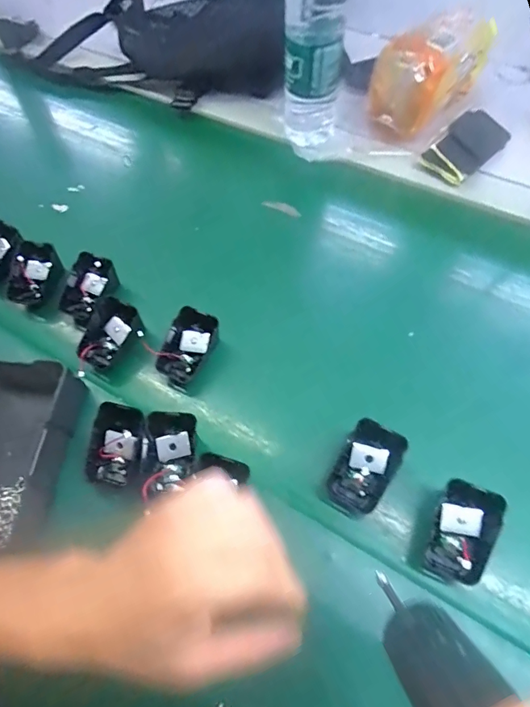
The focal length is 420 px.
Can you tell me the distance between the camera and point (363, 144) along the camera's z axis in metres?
0.553

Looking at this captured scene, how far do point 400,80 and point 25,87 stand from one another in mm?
578

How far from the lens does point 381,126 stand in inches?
21.86

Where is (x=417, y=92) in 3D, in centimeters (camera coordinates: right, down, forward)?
(17.5, -29.9, 50.8)

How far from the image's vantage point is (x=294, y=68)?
1.610 feet

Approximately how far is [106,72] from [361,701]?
2.680 ft

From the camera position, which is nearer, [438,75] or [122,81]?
[438,75]

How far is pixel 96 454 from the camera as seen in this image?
35.0cm

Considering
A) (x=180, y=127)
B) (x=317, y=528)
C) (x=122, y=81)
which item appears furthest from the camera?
(x=122, y=81)

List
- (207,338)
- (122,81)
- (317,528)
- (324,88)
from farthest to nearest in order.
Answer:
1. (122,81)
2. (324,88)
3. (207,338)
4. (317,528)

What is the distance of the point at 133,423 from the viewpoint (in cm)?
34.8

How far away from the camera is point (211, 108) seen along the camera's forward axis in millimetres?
610

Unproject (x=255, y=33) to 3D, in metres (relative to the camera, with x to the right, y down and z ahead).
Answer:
(-0.014, -0.439, 0.603)

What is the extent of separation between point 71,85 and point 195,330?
1.756ft

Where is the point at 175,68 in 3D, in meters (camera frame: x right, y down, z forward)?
(-0.128, -0.402, 0.613)

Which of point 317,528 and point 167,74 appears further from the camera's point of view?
point 167,74

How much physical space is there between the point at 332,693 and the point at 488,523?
0.550ft

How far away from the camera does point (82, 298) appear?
17.68 inches

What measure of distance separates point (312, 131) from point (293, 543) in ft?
1.642

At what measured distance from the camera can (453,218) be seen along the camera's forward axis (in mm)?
534

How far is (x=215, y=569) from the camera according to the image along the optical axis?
0.663ft

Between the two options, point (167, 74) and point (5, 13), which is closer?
point (167, 74)

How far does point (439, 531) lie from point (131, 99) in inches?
27.39
